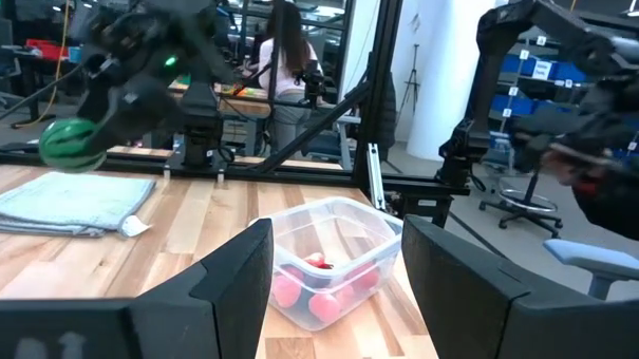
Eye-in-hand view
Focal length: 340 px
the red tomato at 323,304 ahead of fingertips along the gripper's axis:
16.6 centimeters
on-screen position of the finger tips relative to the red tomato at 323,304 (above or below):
above
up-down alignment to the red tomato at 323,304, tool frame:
17.4 centimeters down
